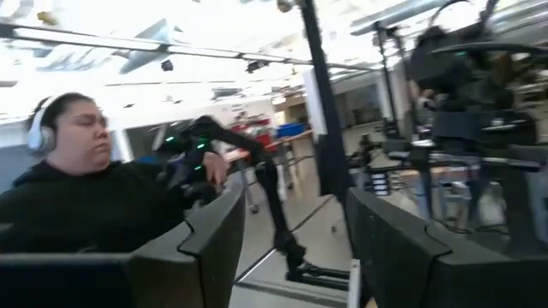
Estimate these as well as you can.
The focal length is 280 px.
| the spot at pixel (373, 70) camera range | 202.1 in |
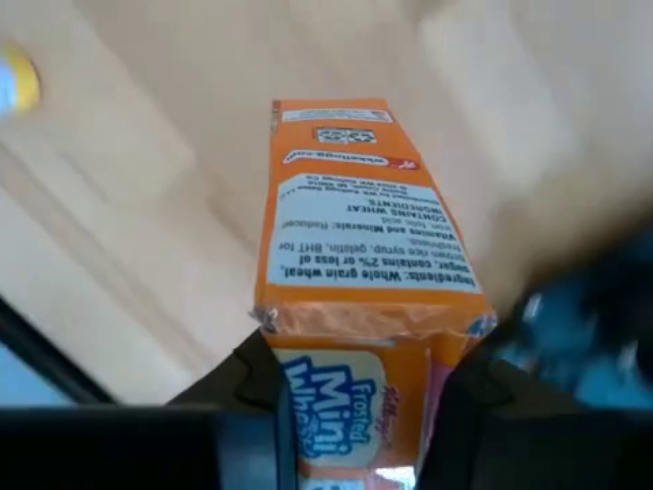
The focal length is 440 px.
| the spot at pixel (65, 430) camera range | 1.3 in |
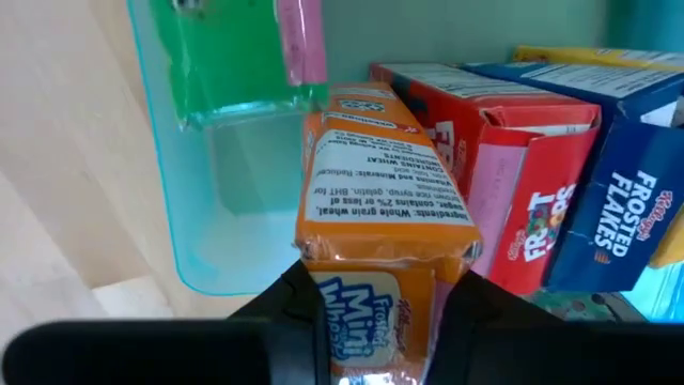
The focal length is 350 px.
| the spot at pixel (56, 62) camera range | 7.4 in |
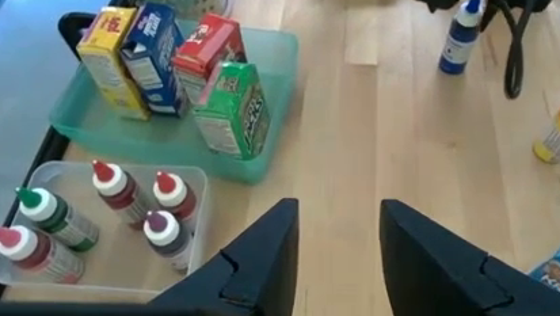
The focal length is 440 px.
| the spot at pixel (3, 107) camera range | 67.3 in |
